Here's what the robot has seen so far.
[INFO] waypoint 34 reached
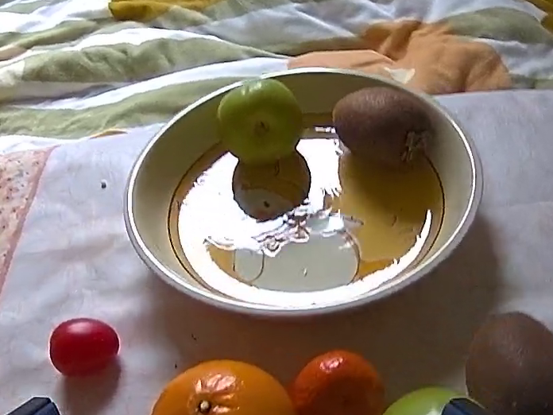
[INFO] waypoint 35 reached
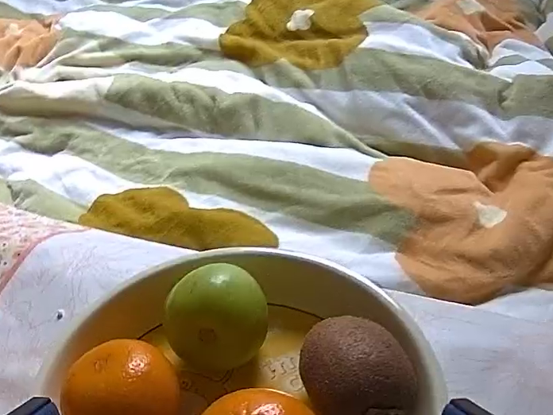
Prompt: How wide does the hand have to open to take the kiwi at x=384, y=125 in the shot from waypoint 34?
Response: 0.060 m

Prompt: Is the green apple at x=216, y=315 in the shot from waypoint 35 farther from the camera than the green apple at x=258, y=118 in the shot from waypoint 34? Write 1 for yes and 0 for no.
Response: 0

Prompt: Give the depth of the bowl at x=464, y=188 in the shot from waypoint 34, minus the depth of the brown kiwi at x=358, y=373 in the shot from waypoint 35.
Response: 0.049 m

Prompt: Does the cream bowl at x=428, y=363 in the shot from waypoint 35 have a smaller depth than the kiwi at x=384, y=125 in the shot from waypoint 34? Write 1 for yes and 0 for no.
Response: 1

